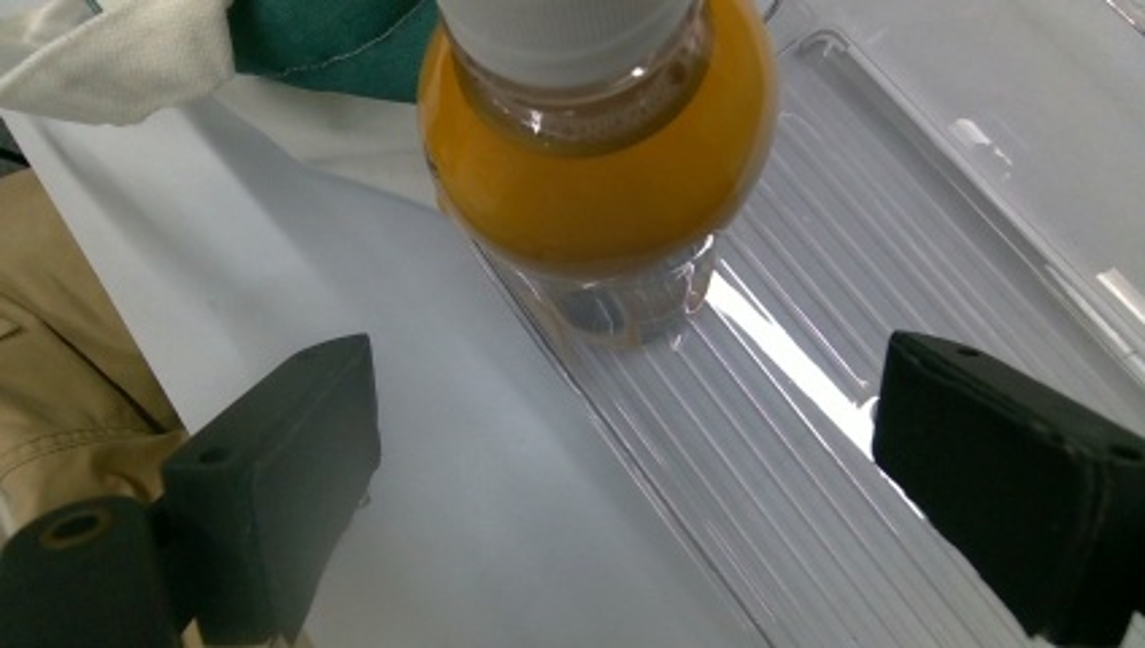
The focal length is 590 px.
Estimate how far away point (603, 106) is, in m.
0.073
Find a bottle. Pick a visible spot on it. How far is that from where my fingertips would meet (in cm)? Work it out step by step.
Where the fingertips would meet: at (618, 357), depth ≈ 11.2 cm
Bottle: at (598, 101), depth ≈ 7.2 cm
Forward = object depth − fingertip depth = 7.2 − 11.2 = -4.0 cm
Right of the fingertips ≈ -0.6 cm
Down from the fingertips ≈ -3.4 cm
Total distance = √(forward² + right² + down²) = √((-4.0)² + (-0.6)² + (-3.4)²) = 5.3 cm
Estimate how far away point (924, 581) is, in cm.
19.2
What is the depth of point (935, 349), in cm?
8.6
